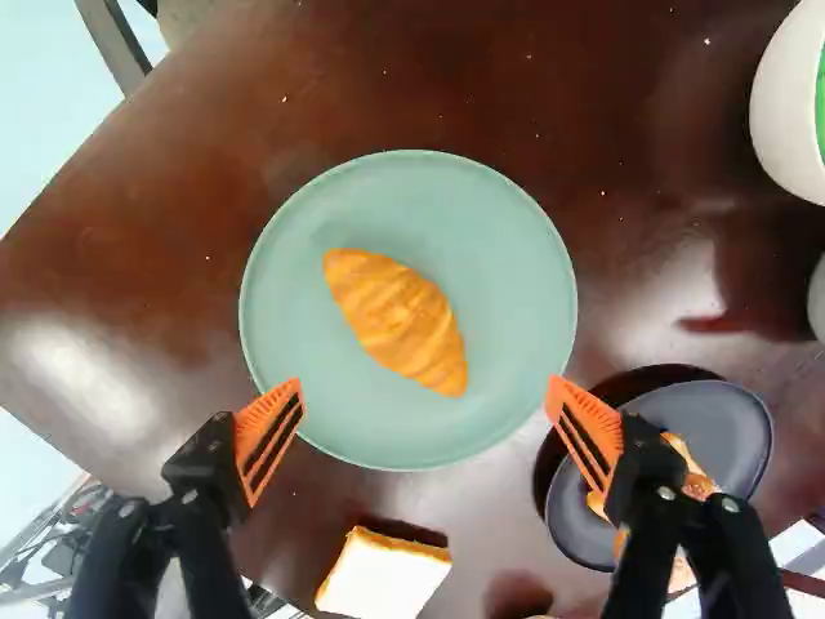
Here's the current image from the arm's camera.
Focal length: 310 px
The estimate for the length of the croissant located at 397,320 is 12.6 centimetres.
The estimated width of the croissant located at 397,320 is 6.7 centimetres.
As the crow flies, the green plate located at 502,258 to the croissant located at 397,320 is 9.6 centimetres.
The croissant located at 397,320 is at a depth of 20.4 centimetres.
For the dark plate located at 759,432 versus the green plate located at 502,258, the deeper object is the dark plate.
